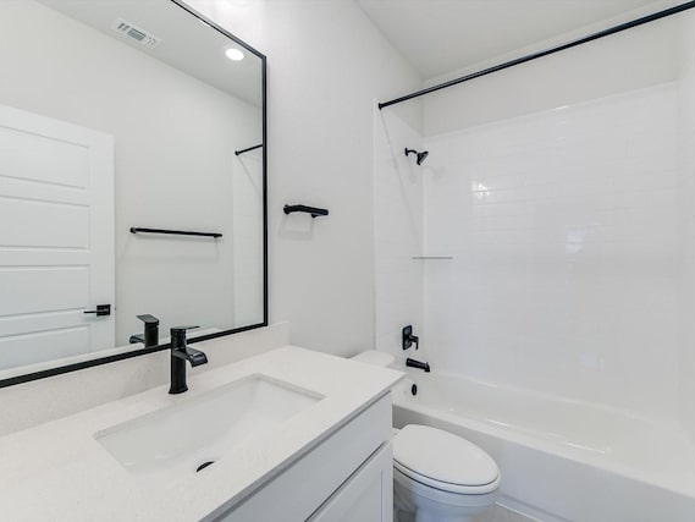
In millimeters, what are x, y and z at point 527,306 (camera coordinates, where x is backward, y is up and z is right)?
(-2121, -311, 1240)

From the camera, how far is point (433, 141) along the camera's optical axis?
2483 mm

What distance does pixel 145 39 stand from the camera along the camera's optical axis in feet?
3.10

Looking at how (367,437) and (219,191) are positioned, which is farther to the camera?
(219,191)

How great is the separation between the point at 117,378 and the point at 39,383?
15 cm

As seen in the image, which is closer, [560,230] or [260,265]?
[260,265]

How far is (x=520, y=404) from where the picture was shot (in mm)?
2048

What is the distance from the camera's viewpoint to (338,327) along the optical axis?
167 centimetres

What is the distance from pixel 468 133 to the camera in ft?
7.62

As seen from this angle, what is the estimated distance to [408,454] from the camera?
4.20ft

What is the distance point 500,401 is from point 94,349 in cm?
227

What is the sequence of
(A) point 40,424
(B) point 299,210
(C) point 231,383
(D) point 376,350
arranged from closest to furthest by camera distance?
(A) point 40,424
(C) point 231,383
(B) point 299,210
(D) point 376,350

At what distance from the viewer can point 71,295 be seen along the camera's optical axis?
78cm

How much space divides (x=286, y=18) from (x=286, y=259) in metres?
1.06

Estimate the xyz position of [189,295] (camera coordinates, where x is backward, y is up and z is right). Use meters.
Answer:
(-1.04, -0.11, -0.53)

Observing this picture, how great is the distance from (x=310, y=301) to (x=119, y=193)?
2.83ft

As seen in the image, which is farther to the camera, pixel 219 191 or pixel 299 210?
pixel 299 210

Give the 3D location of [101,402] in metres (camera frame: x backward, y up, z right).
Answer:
(-0.80, -0.36, -0.63)

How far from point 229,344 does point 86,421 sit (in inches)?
17.0

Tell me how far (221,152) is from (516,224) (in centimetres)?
194

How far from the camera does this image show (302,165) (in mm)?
1442

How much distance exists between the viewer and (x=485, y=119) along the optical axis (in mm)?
2260

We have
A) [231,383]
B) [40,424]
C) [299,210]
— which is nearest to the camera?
[40,424]
